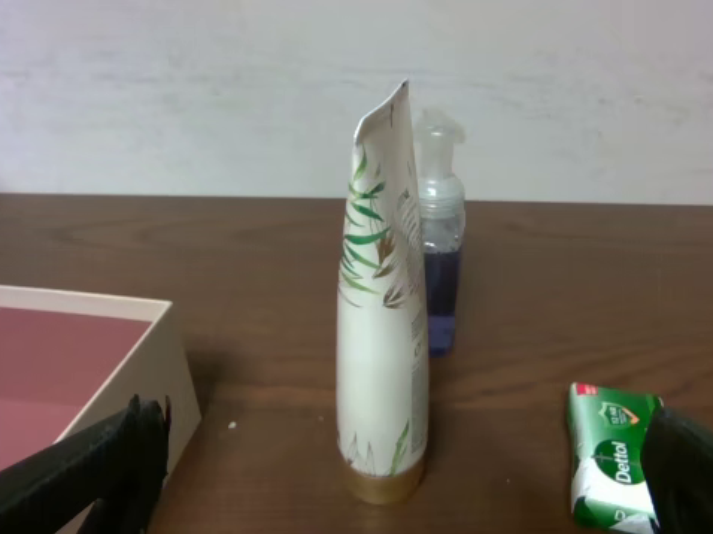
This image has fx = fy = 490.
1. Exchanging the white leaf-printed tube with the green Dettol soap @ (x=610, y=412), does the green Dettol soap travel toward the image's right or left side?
left
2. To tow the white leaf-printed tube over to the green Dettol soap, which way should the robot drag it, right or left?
right
